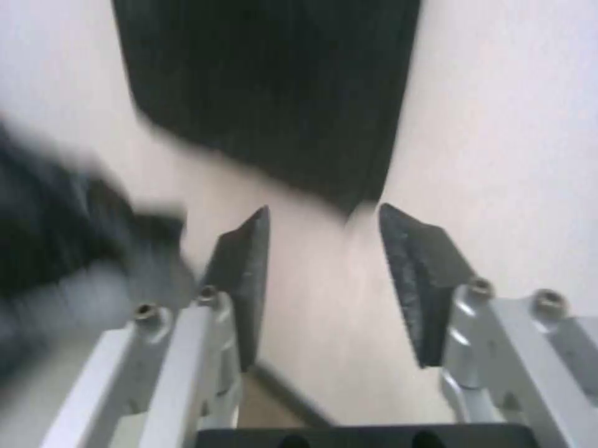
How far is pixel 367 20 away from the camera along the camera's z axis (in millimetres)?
218

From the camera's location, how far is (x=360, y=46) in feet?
0.751

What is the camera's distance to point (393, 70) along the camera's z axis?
232 millimetres

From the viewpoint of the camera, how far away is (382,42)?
0.223 metres

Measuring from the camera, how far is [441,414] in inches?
15.50
